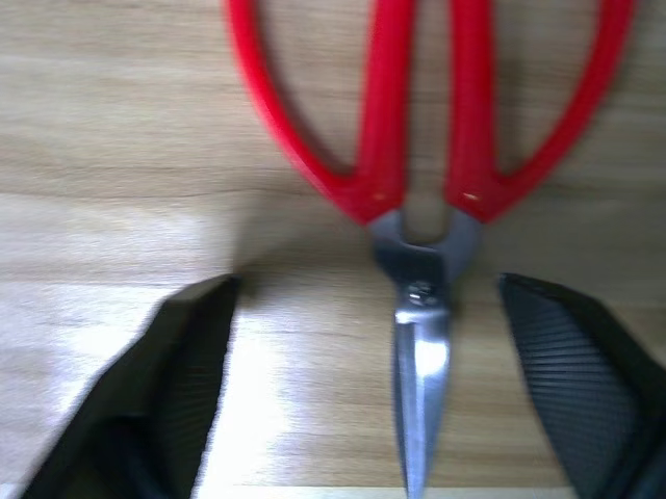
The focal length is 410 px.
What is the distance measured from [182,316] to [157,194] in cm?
3.8

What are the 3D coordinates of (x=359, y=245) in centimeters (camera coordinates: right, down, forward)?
(0.7, -0.2, 10.1)

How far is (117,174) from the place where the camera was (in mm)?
96

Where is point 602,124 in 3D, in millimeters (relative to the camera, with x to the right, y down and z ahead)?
(64, -30, 96)

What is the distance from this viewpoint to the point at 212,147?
0.312ft

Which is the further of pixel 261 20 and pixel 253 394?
pixel 253 394

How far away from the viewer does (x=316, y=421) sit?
0.112 metres

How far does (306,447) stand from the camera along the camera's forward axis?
0.114 m

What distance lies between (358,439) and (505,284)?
0.195 ft

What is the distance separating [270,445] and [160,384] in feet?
0.201

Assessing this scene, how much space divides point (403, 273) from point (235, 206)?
0.043m

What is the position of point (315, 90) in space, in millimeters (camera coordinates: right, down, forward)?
(-4, -36, 92)

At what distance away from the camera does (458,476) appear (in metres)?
0.112

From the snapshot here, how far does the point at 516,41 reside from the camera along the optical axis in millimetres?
91

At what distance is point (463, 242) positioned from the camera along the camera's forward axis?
0.097 meters

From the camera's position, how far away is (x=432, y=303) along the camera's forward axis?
9.8 cm

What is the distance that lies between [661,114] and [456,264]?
0.196ft

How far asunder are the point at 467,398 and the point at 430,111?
7.4 cm

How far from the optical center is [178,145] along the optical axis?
3.73 inches
